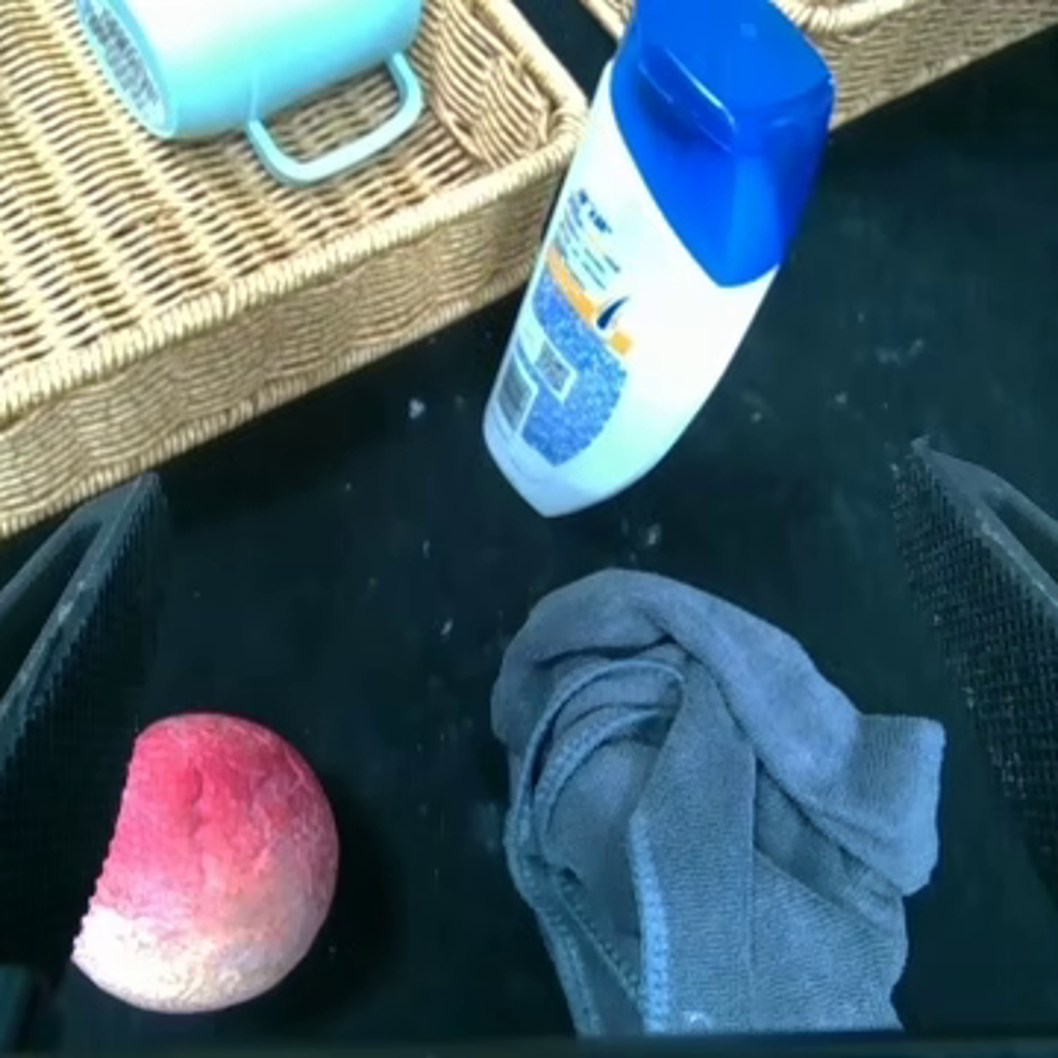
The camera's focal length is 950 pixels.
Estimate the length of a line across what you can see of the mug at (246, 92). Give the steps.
Actual span ≈ 11.0 cm
Opposite edges: (116, 92), (424, 92)
Apparent span = 424 - 116 = 308 px
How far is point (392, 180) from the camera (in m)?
0.36
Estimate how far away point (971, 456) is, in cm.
35.5
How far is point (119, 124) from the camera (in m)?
0.34
